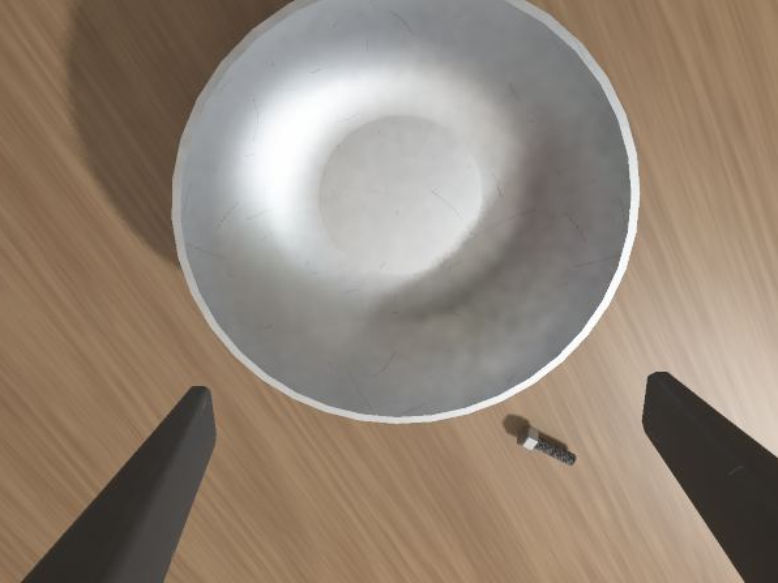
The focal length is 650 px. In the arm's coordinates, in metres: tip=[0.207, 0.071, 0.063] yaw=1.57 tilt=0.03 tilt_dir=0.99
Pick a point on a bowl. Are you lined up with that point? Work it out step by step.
Bowl: pixel (405, 197)
Going straight down, the gripper lands at: (394, 228)
Gap right in the picture ≈ 0.005 m
Gap up in the picture ≈ 0.013 m
Picture right, in the arm's axes = (cos(yaw), sin(yaw)) = (cos(1.57), sin(1.57)) = (0.001, 1.000)
Picture up, in the arm's axes = (-sin(yaw), cos(yaw)) = (-1.000, 0.001)
Move = gap right * picture right + gap up * picture up = 0.005 * (0.001, 1.000) + 0.013 * (-1.000, 0.001) = (-0.013, 0.005) m
Goal = tip + move = (0.207, 0.071) + (-0.013, 0.005) = (0.194, 0.076) m
Length of the move = sqrt((-0.013)^2 + 0.005^2) = 0.014 m
Lined up (within 0.02 m)? 0.014 < 0.02, so yes
